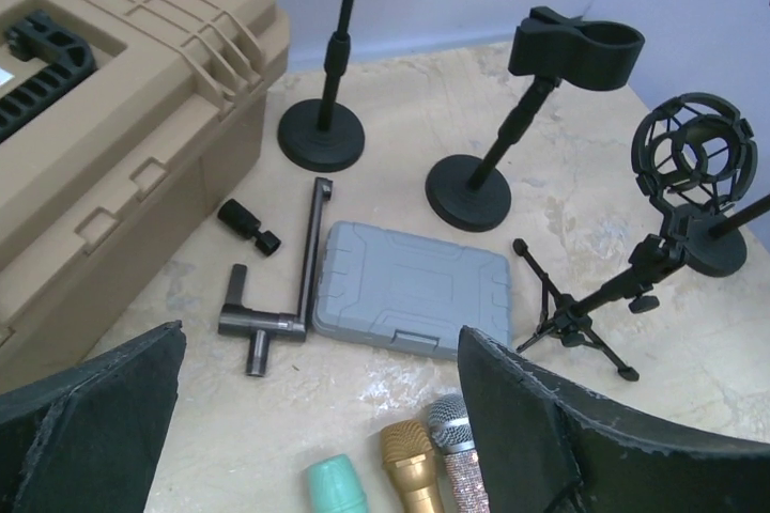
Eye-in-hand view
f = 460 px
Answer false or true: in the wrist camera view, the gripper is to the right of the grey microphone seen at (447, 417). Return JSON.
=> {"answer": "false"}
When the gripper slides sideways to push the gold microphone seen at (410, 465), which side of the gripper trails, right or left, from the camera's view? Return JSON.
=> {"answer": "left"}
